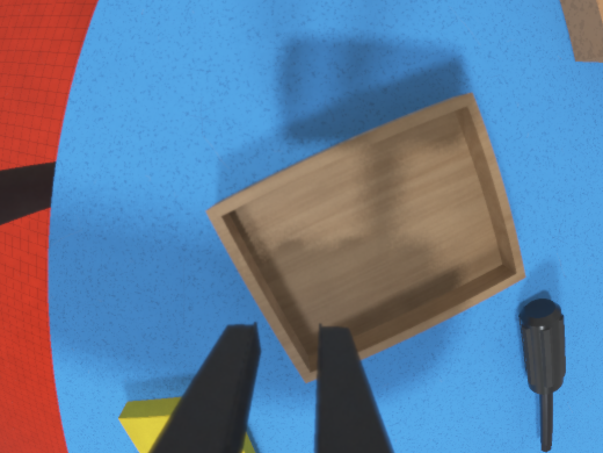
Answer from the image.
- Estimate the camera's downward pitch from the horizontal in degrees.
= 77
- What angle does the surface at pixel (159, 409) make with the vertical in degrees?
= 0
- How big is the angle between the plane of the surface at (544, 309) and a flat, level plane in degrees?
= 89
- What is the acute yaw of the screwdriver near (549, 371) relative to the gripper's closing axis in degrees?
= 66
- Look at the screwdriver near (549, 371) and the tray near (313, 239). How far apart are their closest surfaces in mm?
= 25
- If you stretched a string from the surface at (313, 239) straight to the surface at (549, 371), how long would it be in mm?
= 141
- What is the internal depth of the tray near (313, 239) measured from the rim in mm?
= 13
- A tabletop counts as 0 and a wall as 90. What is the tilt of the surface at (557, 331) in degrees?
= 9
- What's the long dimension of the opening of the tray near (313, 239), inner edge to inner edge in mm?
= 102
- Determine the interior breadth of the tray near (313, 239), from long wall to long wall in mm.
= 76
